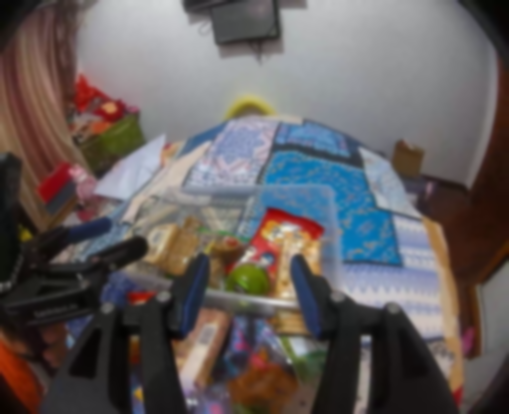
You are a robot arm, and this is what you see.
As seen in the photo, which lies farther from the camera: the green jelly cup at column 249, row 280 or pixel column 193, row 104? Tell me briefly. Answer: The more distant is pixel column 193, row 104.
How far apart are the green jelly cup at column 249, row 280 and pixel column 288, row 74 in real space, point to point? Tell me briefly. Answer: Approximately 124.9 cm.
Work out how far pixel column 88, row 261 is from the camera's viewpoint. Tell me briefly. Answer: Maybe 9.3 cm.
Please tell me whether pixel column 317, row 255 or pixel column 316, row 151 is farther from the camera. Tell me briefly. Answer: My answer is pixel column 316, row 151.
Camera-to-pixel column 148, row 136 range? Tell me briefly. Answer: Its depth is about 154.8 cm.
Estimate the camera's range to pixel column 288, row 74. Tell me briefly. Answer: It's roughly 100.2 cm from the lens.
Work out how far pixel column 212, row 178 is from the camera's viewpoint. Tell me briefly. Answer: About 43.5 cm from the camera.
